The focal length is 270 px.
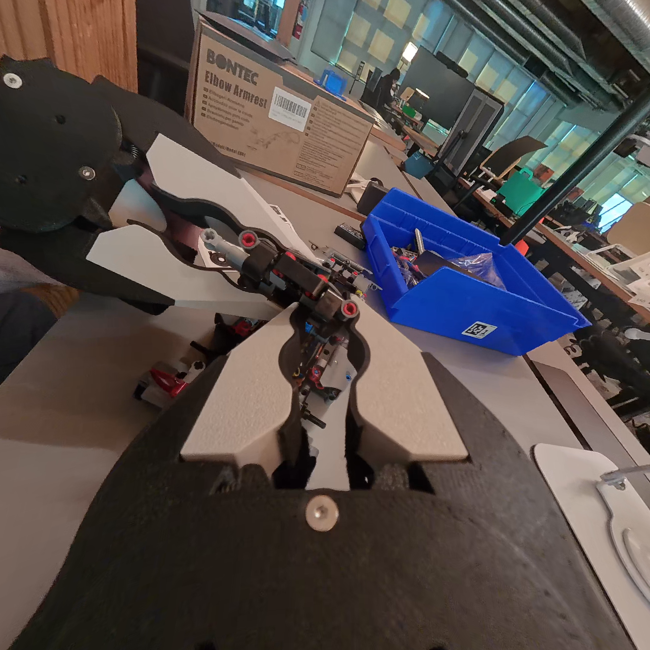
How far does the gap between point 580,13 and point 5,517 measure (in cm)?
730.5

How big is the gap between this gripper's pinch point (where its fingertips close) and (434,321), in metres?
0.256

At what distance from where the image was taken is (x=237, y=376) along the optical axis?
0.274ft

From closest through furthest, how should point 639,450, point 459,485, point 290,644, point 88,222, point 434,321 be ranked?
1. point 290,644
2. point 459,485
3. point 88,222
4. point 434,321
5. point 639,450

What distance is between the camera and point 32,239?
11.7 centimetres

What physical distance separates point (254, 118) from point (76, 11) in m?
0.207

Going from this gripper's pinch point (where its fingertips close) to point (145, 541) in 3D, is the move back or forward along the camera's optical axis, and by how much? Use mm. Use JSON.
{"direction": "back", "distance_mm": 107}

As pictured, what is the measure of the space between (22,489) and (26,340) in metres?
0.277

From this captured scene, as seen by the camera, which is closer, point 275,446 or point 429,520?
point 429,520

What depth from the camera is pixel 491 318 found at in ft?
1.197

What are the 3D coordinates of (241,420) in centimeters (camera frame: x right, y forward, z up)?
(-2.1, 7.0, -2.5)

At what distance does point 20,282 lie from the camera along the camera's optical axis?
185mm

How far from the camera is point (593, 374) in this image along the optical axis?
83.50 inches

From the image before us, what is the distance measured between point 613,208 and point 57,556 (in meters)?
7.604

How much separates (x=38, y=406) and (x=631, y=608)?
46.7 centimetres

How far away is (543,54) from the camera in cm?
487.0

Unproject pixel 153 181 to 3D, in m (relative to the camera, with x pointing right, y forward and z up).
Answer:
(-0.081, 0.129, 0.068)

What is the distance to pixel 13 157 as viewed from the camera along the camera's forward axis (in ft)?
0.368

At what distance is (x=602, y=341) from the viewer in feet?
4.653

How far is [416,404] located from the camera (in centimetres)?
7.5

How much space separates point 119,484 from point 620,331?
6.362 feet

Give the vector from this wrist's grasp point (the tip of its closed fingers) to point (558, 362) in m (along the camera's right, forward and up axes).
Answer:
(0.436, 0.357, -0.085)

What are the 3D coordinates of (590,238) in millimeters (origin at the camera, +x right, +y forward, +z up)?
(1737, 1786, 567)

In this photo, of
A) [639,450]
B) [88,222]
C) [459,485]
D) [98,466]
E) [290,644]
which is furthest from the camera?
[639,450]

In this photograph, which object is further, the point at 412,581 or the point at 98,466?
the point at 98,466

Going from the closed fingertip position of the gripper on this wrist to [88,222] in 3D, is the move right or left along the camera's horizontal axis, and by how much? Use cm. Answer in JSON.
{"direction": "left", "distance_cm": 11.2}

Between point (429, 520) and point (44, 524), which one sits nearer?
point (429, 520)
